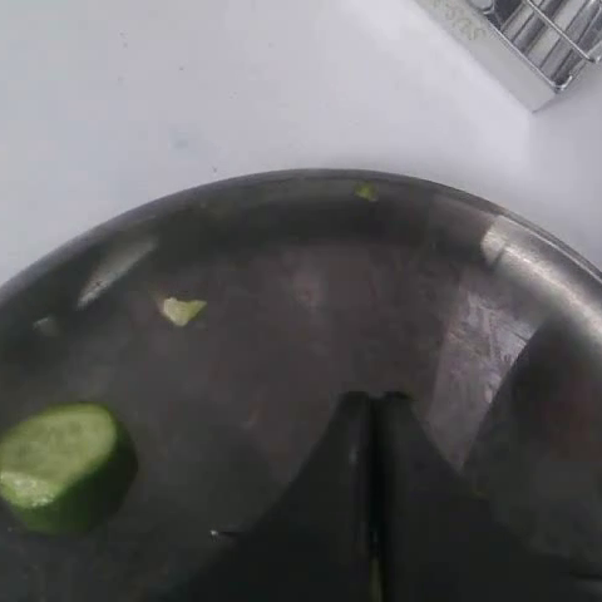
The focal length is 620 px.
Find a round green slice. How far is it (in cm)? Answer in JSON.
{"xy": [65, 463], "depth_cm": 12.9}
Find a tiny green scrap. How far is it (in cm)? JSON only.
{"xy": [181, 312], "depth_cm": 15.7}
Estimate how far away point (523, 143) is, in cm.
23.3
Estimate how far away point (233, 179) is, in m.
0.174
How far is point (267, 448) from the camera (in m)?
0.157
